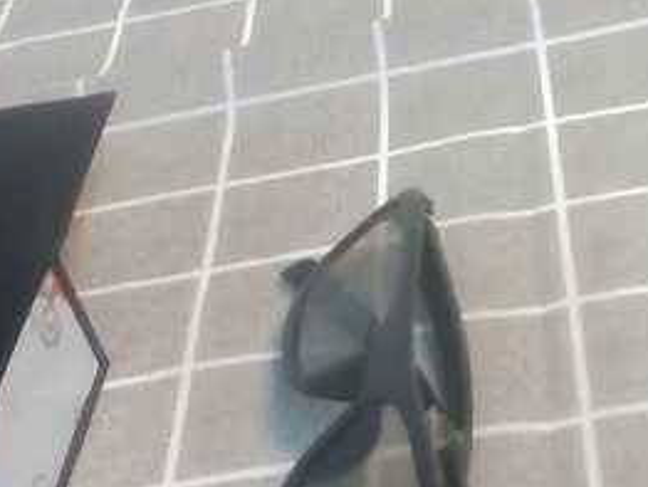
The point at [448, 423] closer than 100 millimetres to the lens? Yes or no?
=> No.
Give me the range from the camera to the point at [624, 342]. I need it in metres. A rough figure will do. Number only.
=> 0.35
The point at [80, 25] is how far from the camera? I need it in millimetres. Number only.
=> 552
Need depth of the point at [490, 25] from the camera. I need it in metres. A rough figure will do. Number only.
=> 0.48
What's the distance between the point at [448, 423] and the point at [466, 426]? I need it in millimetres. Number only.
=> 17
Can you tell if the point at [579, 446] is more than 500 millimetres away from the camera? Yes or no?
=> No.
